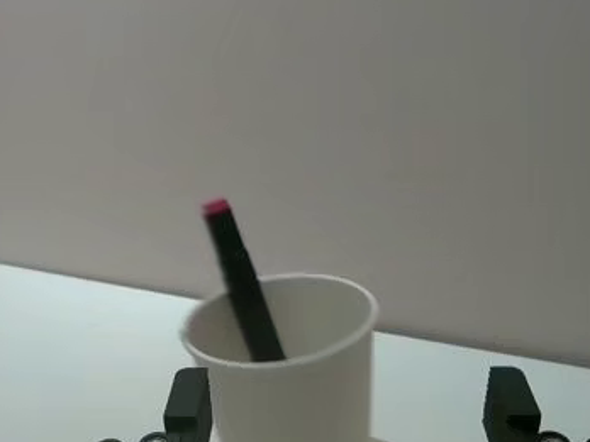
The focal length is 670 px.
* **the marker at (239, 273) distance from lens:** 0.319 meters
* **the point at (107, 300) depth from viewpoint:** 0.617 meters
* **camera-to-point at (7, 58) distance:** 0.622 meters
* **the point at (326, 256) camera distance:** 0.511 meters
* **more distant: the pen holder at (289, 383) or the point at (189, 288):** the point at (189, 288)
